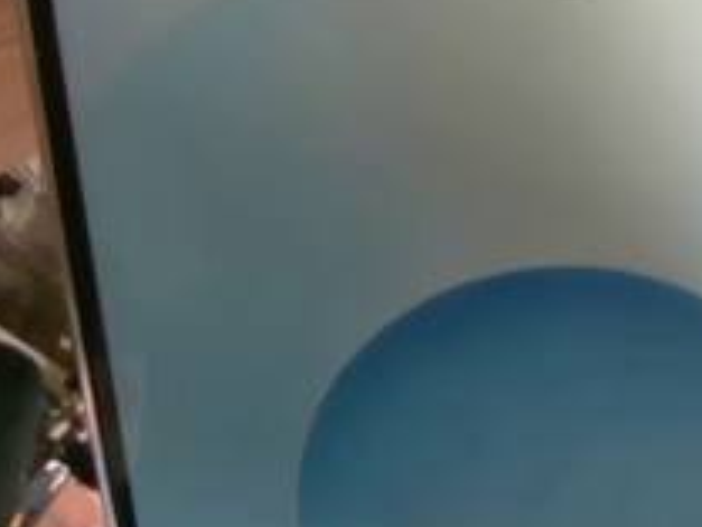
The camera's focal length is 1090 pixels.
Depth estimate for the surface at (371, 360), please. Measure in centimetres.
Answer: I'd estimate 8.1 cm.
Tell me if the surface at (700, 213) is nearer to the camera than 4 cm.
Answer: no
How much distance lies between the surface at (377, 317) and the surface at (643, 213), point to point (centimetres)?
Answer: Looks like 2.1 cm.
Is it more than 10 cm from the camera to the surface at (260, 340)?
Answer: no
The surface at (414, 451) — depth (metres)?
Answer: 0.083 m or so.
